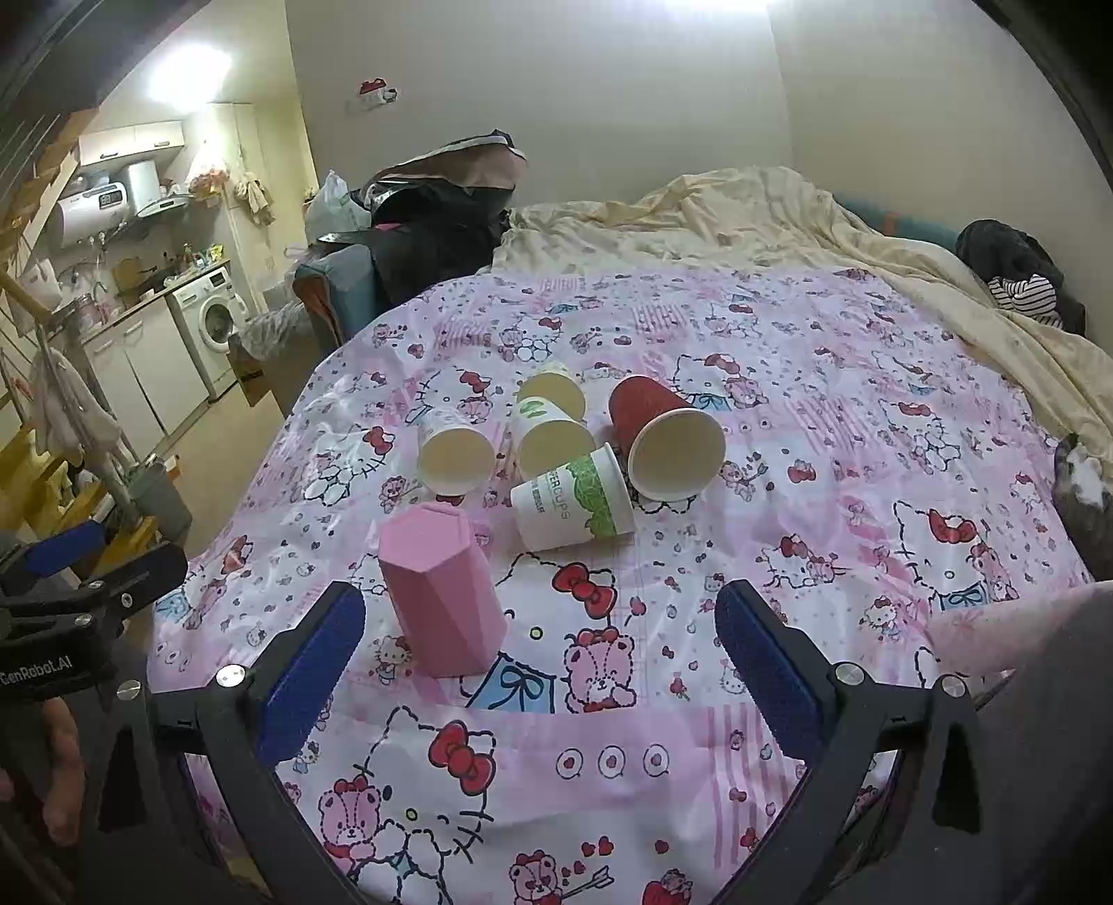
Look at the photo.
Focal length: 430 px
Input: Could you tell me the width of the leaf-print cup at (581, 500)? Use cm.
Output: 5.7 centimetres
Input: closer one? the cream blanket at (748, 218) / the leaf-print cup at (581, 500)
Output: the leaf-print cup
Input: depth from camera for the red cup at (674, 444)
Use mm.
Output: 332 millimetres
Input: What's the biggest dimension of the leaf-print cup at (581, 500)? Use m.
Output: 0.081 metres
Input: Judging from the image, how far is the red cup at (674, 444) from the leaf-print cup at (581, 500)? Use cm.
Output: 9.5 centimetres
